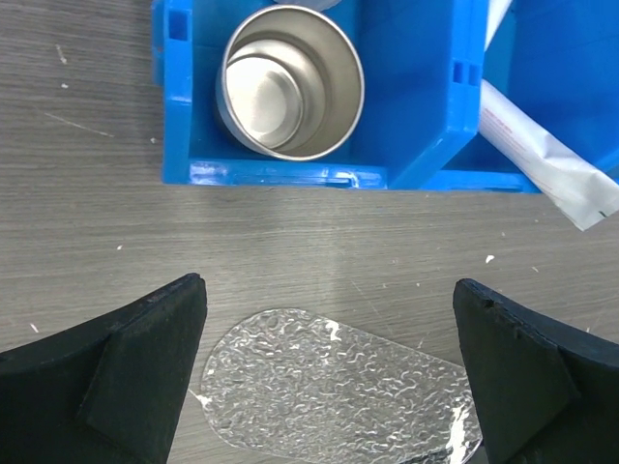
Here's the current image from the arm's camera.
The cup at (x=291, y=81) from pixel (x=134, y=99), distance? A rough figure will do. Spell it out.
Ten centimetres
camera to pixel (x=365, y=151) longer than camera to pixel (x=532, y=415)?
Yep
How far away does the cup at (x=291, y=81) sit from the point where this was shot? A rough figure will do. Spell it out.
Twenty-nine centimetres
Range to pixel (x=598, y=44)? A rough figure will do. Spell it out.
Twenty-nine centimetres
How far into the scene is pixel (x=134, y=99), counting from the camera? A rough figure will do. Spell it out.
Twenty-seven centimetres
Along the viewing direction, how far away is pixel (x=102, y=108)? A rough figure will do. Spell it out.
Twenty-six centimetres
How far away from the viewer does pixel (x=571, y=155) sit? A rough figure will do. Spell it out.
Twenty-nine centimetres
From where this photo was taken, how far away is pixel (x=216, y=148)? A rough figure will do. Spell it out.
Twenty-nine centimetres
